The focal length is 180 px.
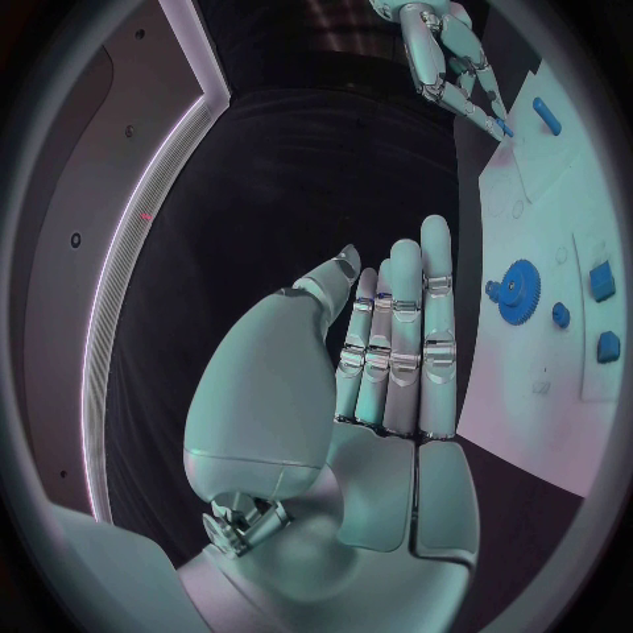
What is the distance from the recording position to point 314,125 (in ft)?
2.418

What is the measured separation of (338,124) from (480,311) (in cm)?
94.5

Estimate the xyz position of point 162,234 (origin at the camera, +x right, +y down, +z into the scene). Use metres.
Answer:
(-0.914, -0.395, 0.771)

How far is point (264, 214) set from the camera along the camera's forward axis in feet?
2.227

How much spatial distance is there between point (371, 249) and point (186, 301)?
30.78 inches

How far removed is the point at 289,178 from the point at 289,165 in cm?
7.4

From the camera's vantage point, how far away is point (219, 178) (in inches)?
30.18

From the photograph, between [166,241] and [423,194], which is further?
[166,241]

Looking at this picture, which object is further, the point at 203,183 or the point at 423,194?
the point at 203,183

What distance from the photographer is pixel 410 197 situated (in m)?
0.606

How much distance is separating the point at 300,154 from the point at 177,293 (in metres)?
0.773

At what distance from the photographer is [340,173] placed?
66.3 cm

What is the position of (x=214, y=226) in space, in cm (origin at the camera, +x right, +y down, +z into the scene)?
(-48.7, -34.2, 71.1)

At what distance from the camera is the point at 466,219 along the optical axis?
29.7cm

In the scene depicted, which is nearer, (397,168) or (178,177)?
(397,168)

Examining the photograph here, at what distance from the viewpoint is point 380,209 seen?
0.614 meters

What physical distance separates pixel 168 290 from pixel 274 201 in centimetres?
62.4

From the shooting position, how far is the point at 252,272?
25.28 inches

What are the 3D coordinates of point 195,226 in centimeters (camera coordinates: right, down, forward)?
(-61.8, -37.0, 73.2)

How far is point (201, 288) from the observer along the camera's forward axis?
0.667 m

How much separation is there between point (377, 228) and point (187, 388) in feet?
2.959
